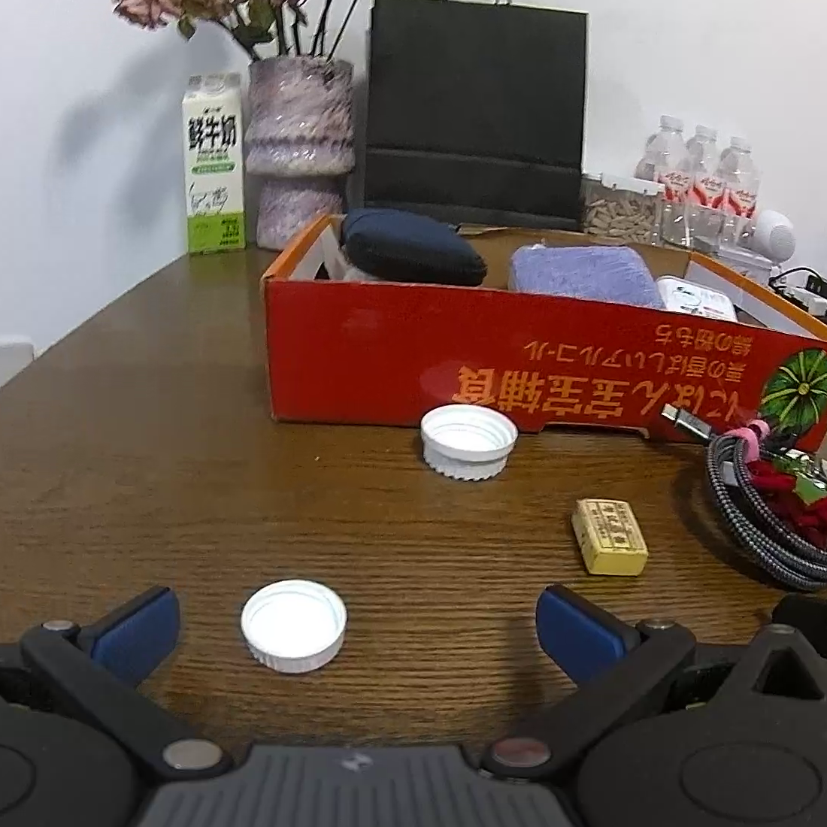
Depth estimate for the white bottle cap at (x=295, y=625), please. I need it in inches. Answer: Looks like 6.3 inches.
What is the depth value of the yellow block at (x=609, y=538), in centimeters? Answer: Its depth is about 18.8 centimeters.
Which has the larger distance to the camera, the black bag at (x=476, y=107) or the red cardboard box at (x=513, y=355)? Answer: Probably the black bag.
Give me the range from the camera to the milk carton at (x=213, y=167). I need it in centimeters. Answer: Depth: 62.0 centimeters.
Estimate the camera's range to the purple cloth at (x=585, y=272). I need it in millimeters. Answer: It's about 366 millimeters away.
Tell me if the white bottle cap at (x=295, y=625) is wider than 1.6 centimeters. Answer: Yes
